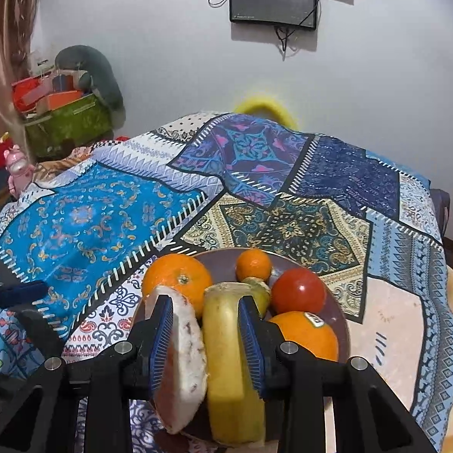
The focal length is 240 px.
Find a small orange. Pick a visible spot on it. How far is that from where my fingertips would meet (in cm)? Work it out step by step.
Where the fingertips would meet: at (205, 311), depth: about 12.9 cm
Small orange: at (253, 262), depth: about 21.5 cm
Forward = object depth - fingertip depth = 21.5 - 12.9 = 8.6 cm
Right of the fingertips: about 4.5 cm
Down from the fingertips: about -2.1 cm
Straight-line distance = sqrt(forward^2 + right^2 + down^2) = sqrt(8.6^2 + 4.5^2 + (-2.1)^2) = 9.9 cm
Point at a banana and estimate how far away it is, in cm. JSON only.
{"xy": [236, 411], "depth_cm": 11.2}
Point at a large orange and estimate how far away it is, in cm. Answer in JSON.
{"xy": [304, 328], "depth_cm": 14.4}
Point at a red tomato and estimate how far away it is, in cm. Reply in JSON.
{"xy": [298, 290], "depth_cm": 18.2}
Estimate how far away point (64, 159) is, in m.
0.846
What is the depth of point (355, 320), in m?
0.201
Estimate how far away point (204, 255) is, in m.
0.247
